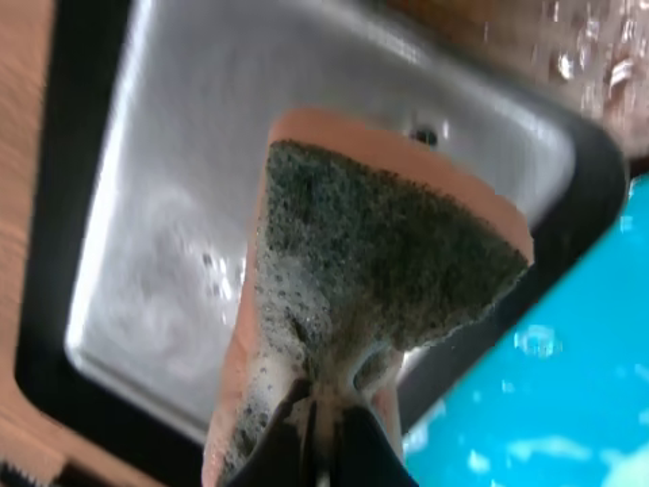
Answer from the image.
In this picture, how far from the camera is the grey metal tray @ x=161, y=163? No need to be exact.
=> I'd estimate 20cm.
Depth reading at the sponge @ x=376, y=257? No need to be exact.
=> Around 8cm.
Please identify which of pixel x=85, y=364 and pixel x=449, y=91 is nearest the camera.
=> Pixel x=449, y=91 is closer.
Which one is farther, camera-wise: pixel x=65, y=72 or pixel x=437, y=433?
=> Pixel x=437, y=433 is further.
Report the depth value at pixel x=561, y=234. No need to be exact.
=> Depth: 16cm.
